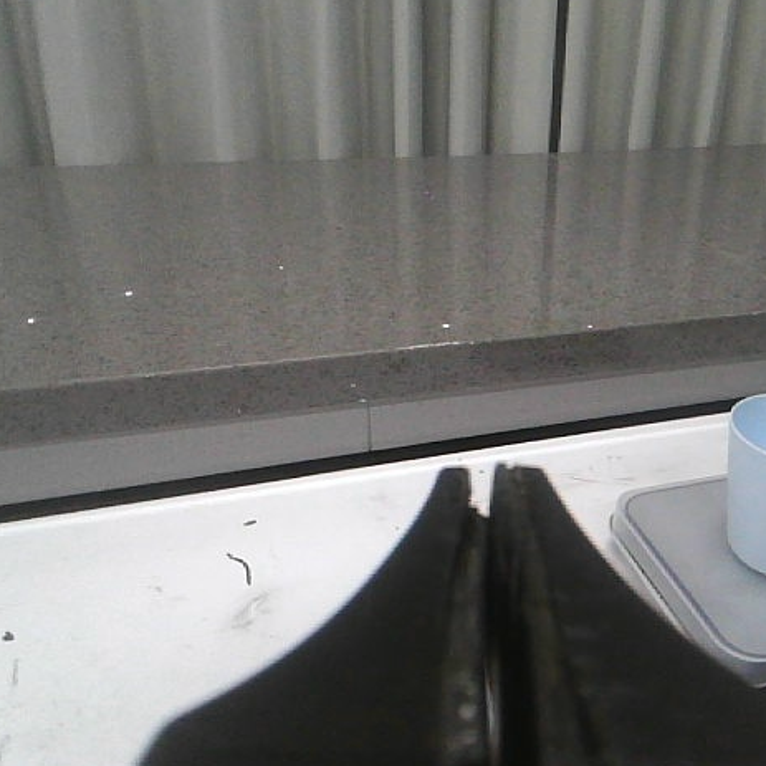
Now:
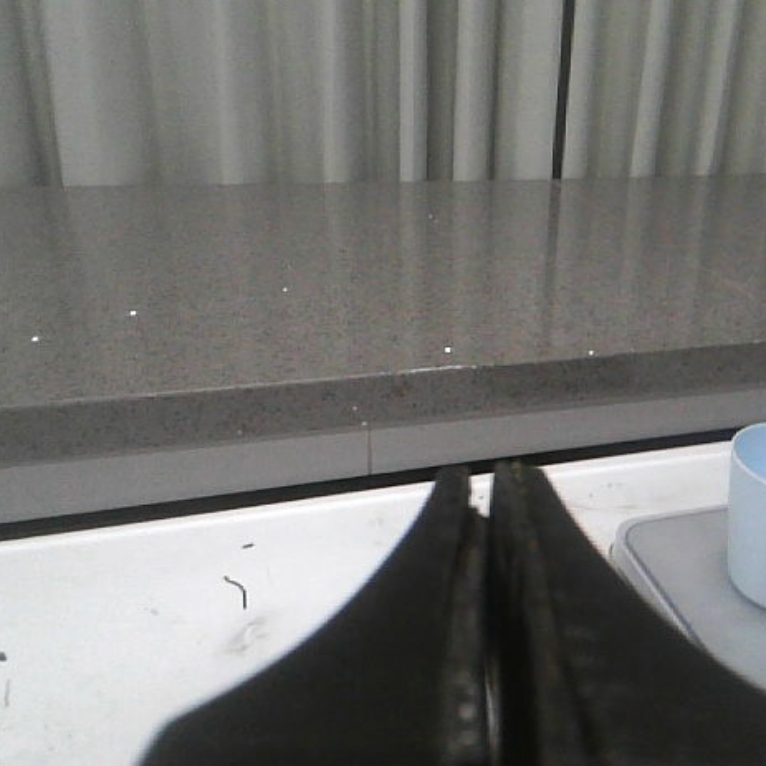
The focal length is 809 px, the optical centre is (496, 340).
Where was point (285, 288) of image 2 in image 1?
[281, 266]
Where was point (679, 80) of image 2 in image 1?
[675, 51]
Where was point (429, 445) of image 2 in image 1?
[429, 421]
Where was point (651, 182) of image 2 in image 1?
[648, 155]
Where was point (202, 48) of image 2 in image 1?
[193, 26]
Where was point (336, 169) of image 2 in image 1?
[331, 146]
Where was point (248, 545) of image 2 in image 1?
[251, 522]
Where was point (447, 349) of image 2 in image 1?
[445, 326]
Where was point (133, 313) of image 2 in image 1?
[129, 293]
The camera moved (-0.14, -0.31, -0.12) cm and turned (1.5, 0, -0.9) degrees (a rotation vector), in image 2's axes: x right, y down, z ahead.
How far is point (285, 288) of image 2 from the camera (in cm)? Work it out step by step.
Same point in image 1: (281, 266)
Lens distortion: small
With the camera's turn undone = (281, 266) rotated by (-1.5, 0, 0.9) degrees = (282, 284)
Parallax in y = 284 - 288 = -4 px, too small to triangulate
Depth: about 72.8 cm
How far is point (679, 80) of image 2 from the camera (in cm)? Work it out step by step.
Same point in image 1: (675, 51)
Lens distortion: small
With the camera's turn undone = (675, 51) rotated by (-1.5, 0, 0.9) degrees = (678, 77)
Parallax in y = 77 - 80 = -3 px, too small to triangulate
Depth: about 126.2 cm
